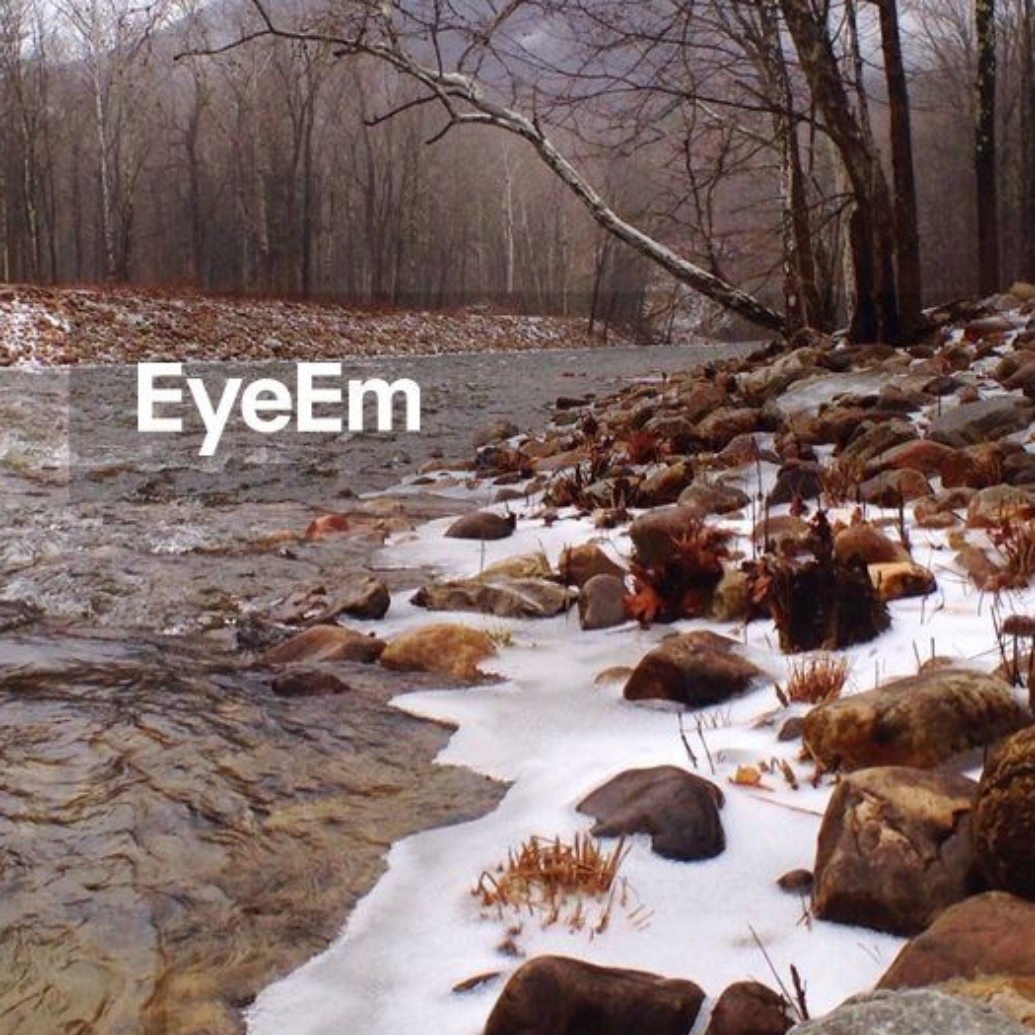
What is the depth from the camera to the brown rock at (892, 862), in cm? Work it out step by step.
Edge pixels: (894, 767), (894, 936)
True size across the line of sight ≈ 29.5 cm
Size in the image = 936 - 767 = 169 px
Focal length ≈ 1130 px
Distance = focal length * true size / size in the image = 1130 * 29.5 / 169 = 197.2 cm
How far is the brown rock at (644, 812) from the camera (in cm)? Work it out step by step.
Edge pixels: (578, 801), (724, 849)
True size across the line of sight ≈ 32.1 cm
Size in the image = sqrt((724 - 578)^2 + (849 - 801)^2) = 154 px
Distance = focal length * true size / size in the image = 1130 * 32.1 / 154 = 235.5 cm
